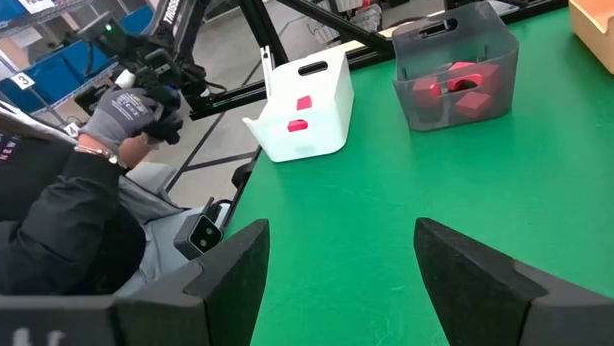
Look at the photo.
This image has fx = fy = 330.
Checking: how far is the spot at (272, 123) from my camera right now?
[A] 21.8 cm
[B] 42.6 cm
[B] 42.6 cm
How far away from the viewer does the spot at (76, 193) sit?
[A] 41.7 cm
[B] 75.2 cm
[A] 41.7 cm
Now find how far the spot at (591, 167) is from the spot at (219, 187).
[A] 201.8 cm
[B] 93.2 cm
[A] 201.8 cm
Estimate the camera's range to the spot at (522, 39).
[A] 47.0 cm
[B] 11.4 cm
[C] 23.1 cm
[D] 95.5 cm
[A] 47.0 cm
camera to the spot at (122, 119) distance pls
[A] 66.9 cm
[B] 44.8 cm
[C] 30.0 cm
[B] 44.8 cm
Which one's nearer, the spot at (219, 187) or the spot at (591, 167)?
[A] the spot at (219, 187)
[B] the spot at (591, 167)
[B] the spot at (591, 167)
